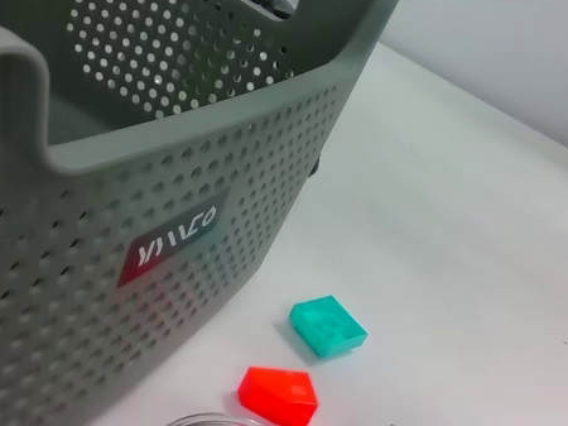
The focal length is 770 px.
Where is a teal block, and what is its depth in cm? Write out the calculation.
Pixel: (326, 325)
Opposite edges: (303, 302), (349, 351)
Apparent span = √((349 - 303)² + (351 - 302)²) = 67 px
Physical span ≈ 3.5 cm
Distance from the camera = focal length · physical span / apparent span = 770 · 3.5 / 67 = 40.2 cm
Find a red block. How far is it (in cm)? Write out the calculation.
Pixel: (280, 395)
Opposite edges: (237, 392), (318, 401)
Apparent span = √((318 - 237)² + (401 - 392)²) = 81 px
Physical span ≈ 3.7 cm
Distance from the camera = focal length · physical span / apparent span = 770 · 3.7 / 81 = 35.2 cm
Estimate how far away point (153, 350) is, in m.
0.32
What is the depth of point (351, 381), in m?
0.40
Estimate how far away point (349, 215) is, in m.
0.56
